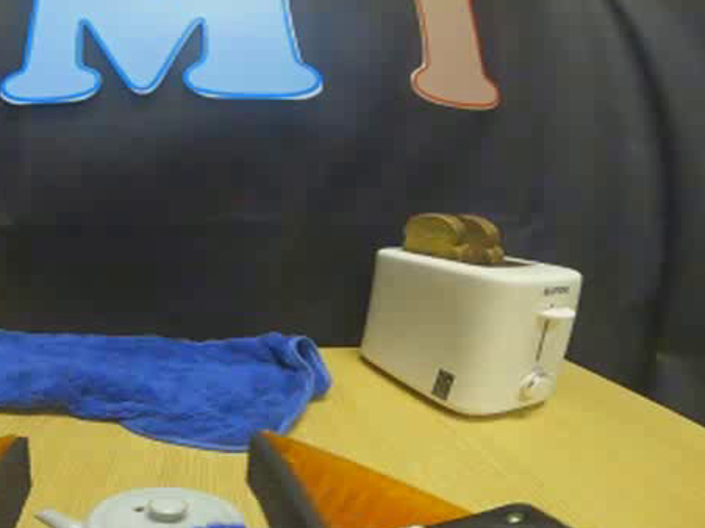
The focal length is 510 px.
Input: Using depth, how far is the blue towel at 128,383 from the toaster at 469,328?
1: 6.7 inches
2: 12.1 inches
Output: 2: 12.1 inches
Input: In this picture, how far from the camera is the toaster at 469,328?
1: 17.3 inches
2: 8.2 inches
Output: 1: 17.3 inches
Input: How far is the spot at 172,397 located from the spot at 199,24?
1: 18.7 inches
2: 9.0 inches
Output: 1: 18.7 inches
